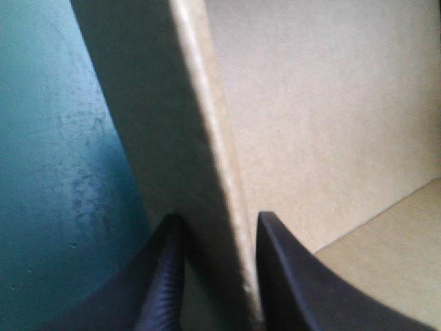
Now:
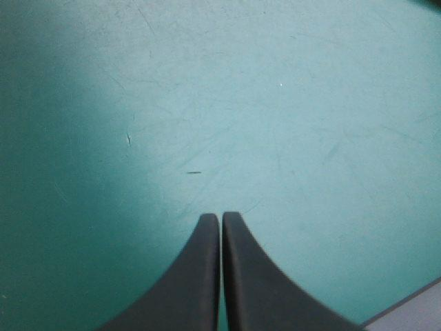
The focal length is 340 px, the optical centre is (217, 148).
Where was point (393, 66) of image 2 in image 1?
out of view
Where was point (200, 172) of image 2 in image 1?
out of view
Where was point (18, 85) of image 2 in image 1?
out of view
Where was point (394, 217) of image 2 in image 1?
out of view
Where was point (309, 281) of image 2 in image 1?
out of view
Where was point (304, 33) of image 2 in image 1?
out of view
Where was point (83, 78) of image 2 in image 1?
out of view
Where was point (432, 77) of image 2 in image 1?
out of view
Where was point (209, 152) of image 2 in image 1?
out of view
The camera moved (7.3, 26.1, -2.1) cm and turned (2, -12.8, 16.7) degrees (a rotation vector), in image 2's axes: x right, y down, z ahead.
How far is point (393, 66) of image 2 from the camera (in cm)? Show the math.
Same point in image 1: out of view, so can't triangulate
Depth ~ 26.6 cm
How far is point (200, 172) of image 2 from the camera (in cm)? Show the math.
Same point in image 1: out of view, so can't triangulate
Depth ~ 23.1 cm
